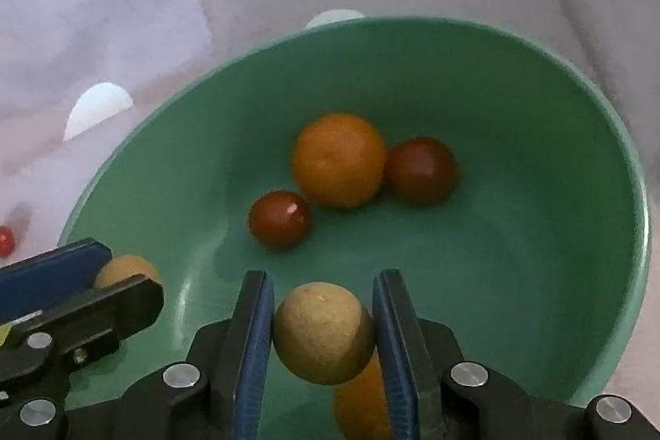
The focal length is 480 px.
Of the statements the large orange fruit @ (340, 150) is nearer or the yellow-green fruit @ (323, 328) is nearer, regarding closeness to the lens, which one holds?
Answer: the yellow-green fruit is nearer
Scrolling through this picture from its upper end, which of the yellow-green fruit @ (323, 328) or the brown round fruit @ (279, 218) do you come across first?
Answer: the brown round fruit
